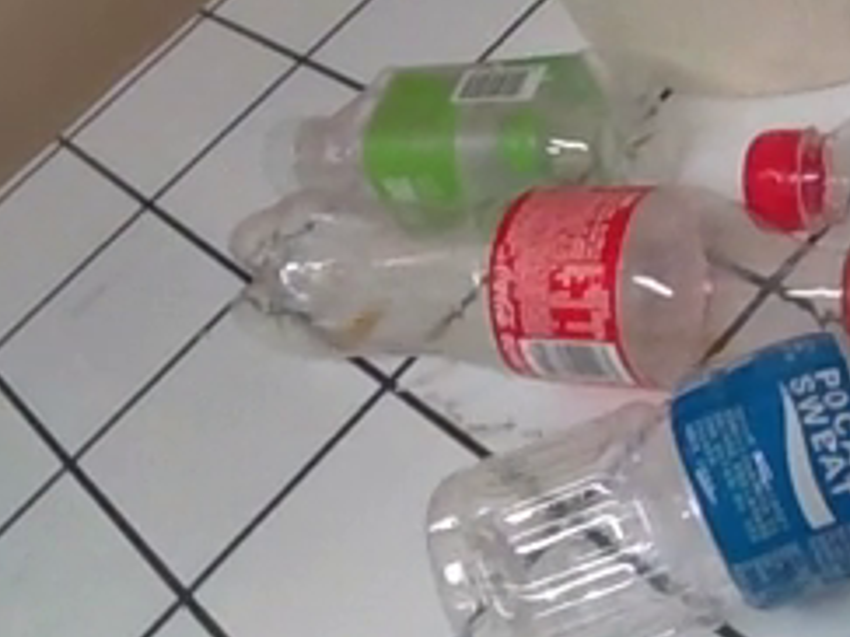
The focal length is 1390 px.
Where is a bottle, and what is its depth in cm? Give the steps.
Location: (806, 467)
Edges: (700, 378), (779, 602)
Size in the image = sqrt((779 - 700)**2 + (602 - 378)**2) = 238 px
Actual size ~ 5.9 cm
Depth = focal length * actual size / size in the image = 1390 * 5.9 / 238 = 34.5 cm
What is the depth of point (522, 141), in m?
0.47
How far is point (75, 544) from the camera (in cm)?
50.6
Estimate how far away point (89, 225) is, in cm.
64.4
